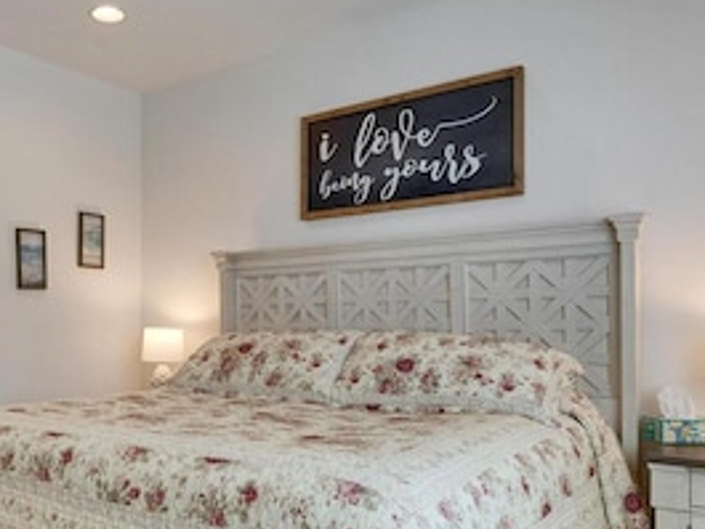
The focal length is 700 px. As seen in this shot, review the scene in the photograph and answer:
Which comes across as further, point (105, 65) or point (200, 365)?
point (105, 65)

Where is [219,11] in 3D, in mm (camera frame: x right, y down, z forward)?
(-702, -1274, 3601)

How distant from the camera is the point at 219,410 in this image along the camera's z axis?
2.63m

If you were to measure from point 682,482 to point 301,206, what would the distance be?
2.22m

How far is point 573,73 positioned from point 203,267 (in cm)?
222

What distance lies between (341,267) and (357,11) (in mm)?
1300

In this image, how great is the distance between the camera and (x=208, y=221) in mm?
4342

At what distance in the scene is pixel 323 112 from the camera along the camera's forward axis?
4010 millimetres

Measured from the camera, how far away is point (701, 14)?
3242mm

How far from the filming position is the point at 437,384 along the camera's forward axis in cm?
285

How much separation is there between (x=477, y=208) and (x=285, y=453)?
6.97 feet

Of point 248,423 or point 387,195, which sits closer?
point 248,423

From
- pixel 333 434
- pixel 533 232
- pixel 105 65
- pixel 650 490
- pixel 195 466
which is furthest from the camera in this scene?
pixel 105 65

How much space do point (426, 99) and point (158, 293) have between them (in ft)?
6.72

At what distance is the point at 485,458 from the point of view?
6.40 ft

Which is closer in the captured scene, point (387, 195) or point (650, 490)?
point (650, 490)

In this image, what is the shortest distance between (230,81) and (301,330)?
5.38 feet

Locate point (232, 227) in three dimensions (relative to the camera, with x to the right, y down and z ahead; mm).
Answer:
(-755, -224, 4255)

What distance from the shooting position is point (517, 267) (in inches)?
134

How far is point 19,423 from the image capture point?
2.01 m

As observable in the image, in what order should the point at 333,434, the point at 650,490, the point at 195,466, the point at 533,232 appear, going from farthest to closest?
the point at 533,232, the point at 650,490, the point at 333,434, the point at 195,466

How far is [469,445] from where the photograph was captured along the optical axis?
6.69ft

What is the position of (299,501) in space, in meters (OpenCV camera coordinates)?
(-0.12, 0.49, 1.44)
